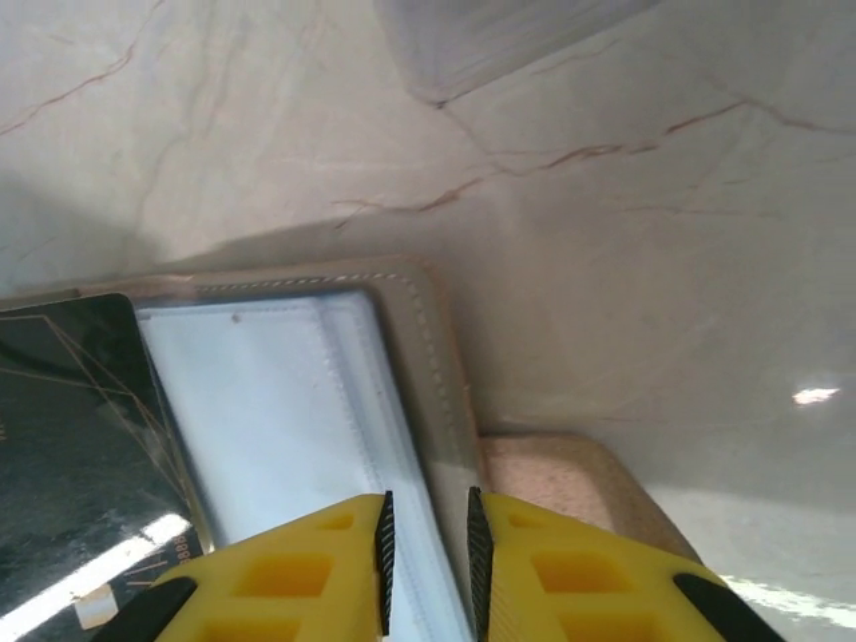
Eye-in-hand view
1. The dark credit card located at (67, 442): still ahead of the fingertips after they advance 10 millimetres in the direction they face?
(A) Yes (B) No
(A)
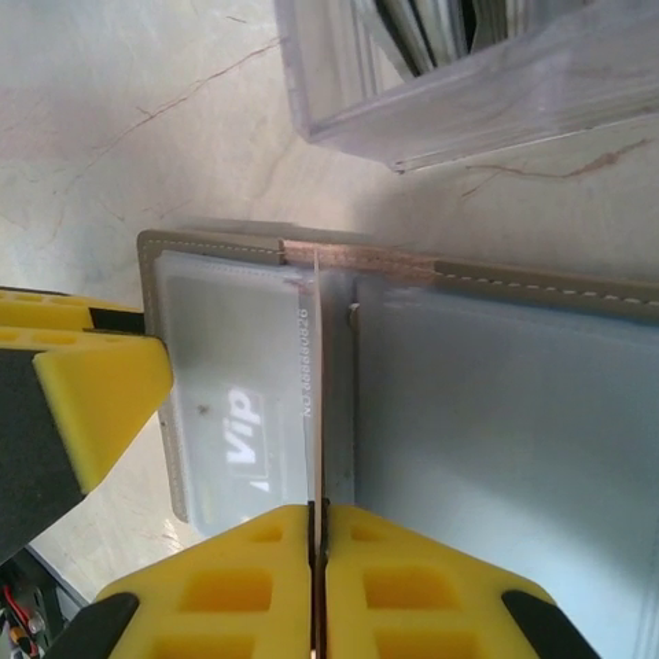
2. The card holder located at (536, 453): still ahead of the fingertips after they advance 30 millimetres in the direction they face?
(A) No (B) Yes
(A)
